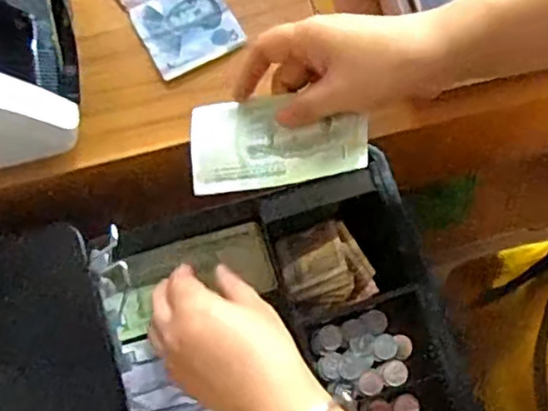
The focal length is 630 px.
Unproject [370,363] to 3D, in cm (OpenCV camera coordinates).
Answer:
(7.4, 11.8, 45.4)

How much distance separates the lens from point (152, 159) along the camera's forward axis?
47.7 cm

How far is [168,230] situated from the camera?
0.52 m

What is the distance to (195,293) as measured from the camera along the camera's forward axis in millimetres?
401

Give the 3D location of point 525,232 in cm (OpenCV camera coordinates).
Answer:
(52.2, 5.7, 123.1)

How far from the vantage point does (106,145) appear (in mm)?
472

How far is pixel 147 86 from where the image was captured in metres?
0.49

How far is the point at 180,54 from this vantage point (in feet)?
1.60

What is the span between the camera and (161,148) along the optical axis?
470 mm

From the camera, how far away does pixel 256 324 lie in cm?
39.1

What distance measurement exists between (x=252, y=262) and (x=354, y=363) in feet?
0.38

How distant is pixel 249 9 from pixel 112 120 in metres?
0.14

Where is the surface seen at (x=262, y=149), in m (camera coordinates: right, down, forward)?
(-0.005, -0.037, 0.432)

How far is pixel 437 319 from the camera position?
46.1 centimetres
